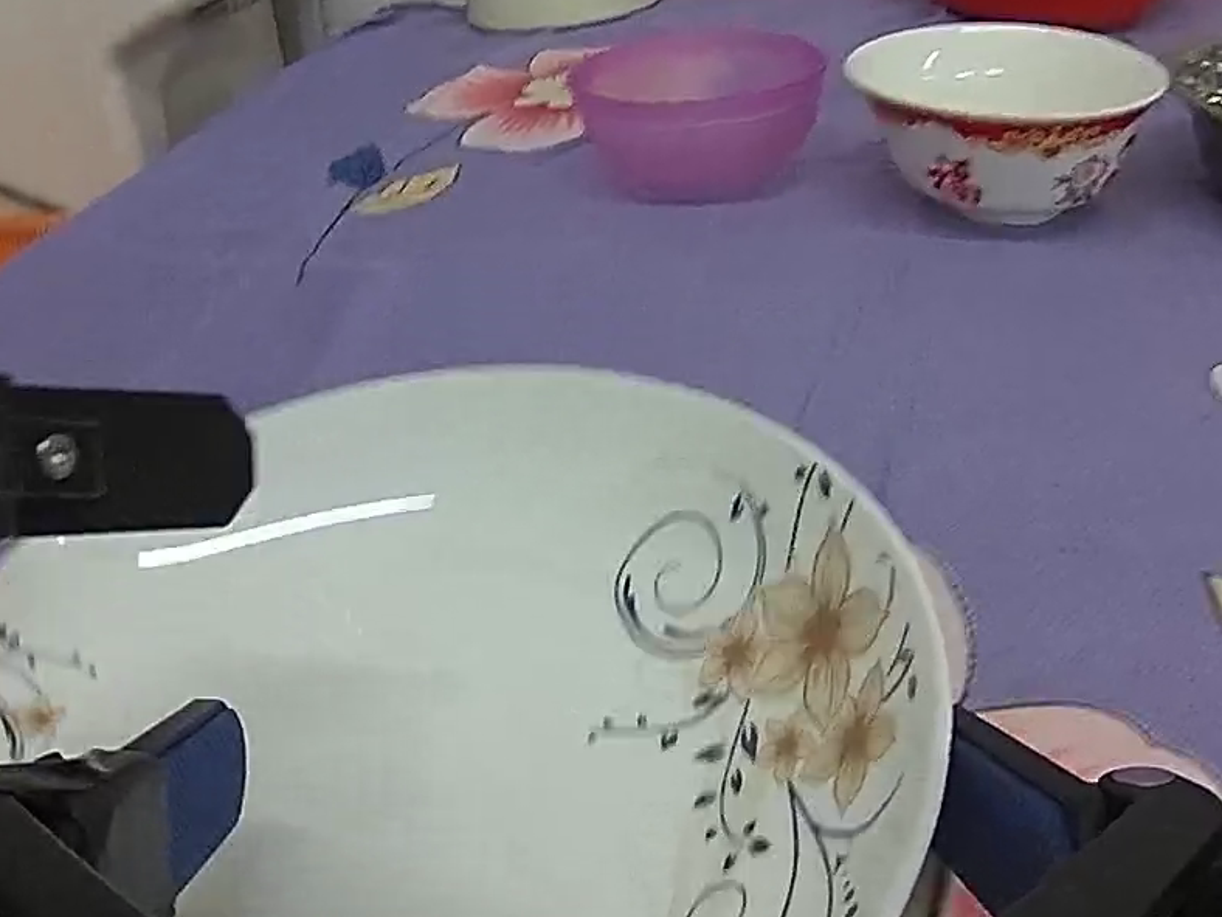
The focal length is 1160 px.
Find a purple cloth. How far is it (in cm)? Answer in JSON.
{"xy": [1024, 394], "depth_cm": 28.5}
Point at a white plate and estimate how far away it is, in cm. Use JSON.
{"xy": [532, 619], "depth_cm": 15.9}
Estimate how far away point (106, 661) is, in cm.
17.3
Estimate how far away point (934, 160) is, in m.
0.348
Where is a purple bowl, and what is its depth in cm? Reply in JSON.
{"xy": [687, 115], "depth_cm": 38.2}
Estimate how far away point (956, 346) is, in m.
0.309
